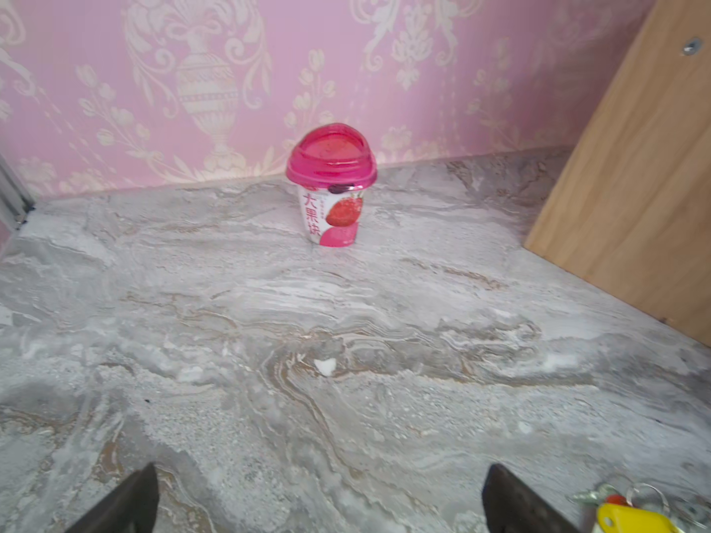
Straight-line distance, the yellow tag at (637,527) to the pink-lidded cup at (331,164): 36 centimetres.
